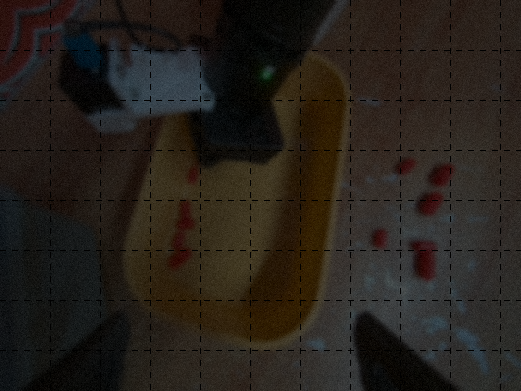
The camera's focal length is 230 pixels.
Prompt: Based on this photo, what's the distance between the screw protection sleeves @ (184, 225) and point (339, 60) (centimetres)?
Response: about 26.7 cm

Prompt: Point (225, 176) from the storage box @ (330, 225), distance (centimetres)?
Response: about 12.6 cm

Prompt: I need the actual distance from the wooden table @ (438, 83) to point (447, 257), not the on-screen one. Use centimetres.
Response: about 18.8 cm

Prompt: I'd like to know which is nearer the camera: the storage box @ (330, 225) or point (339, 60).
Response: the storage box @ (330, 225)

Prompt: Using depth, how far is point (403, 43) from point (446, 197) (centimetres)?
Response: about 18.5 cm

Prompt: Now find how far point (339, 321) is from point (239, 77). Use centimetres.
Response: about 22.3 cm

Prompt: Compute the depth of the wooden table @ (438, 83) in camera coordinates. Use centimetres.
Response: about 29.3 cm

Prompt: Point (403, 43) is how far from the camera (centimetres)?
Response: about 30.6 cm

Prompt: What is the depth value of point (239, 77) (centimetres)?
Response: about 15.0 cm

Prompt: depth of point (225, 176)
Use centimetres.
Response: about 26.2 cm

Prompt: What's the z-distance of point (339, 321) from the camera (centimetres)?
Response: about 23.3 cm

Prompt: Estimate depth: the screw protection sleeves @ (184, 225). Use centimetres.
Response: about 24.7 cm

